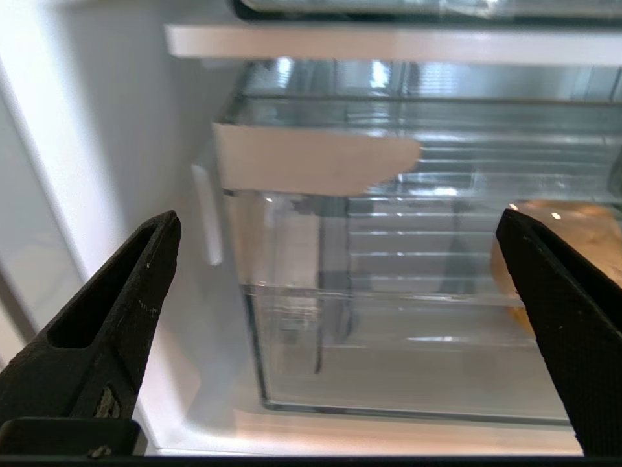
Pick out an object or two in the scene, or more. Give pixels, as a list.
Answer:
- potato [598,240]
- fridge drawer [408,350]

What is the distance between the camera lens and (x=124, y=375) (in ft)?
0.28

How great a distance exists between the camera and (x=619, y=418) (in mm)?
78

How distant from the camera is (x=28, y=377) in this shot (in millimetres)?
69

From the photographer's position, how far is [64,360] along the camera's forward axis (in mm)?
73

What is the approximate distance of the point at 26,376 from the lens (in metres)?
0.07

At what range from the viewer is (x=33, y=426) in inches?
2.30

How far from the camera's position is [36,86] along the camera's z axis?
127mm
